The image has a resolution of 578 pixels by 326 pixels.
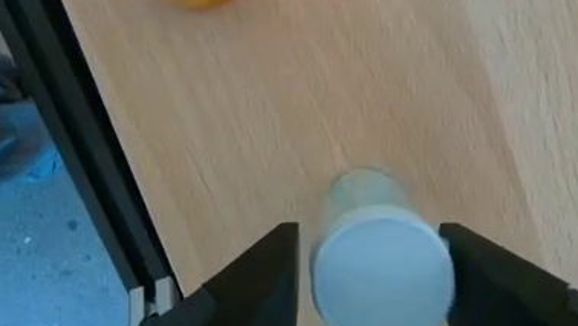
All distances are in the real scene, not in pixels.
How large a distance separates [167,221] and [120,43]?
0.06 metres

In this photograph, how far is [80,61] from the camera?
0.18 meters

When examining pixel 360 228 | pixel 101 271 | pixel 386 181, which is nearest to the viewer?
pixel 360 228

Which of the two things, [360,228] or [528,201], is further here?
[528,201]

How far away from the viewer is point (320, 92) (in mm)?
147

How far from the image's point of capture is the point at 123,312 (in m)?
1.10

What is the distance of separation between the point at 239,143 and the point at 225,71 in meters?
0.02

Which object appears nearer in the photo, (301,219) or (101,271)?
(301,219)

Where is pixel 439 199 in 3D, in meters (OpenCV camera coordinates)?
(0.046, 0.011, 0.149)

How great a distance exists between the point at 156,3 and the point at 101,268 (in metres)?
1.04

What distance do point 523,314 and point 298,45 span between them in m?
0.10

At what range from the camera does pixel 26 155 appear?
2.397 feet

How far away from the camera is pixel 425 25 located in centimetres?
14.0

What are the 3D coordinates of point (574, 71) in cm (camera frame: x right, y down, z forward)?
(8.3, -2.7, 13.8)

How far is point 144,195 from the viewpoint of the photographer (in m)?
0.16

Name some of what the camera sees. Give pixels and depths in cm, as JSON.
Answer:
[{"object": "pale green-topped bottle", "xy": [379, 282], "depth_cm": 9.0}, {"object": "black rail", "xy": [71, 110], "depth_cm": 18.4}]

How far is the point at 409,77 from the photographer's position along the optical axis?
0.470ft

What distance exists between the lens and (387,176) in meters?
0.15
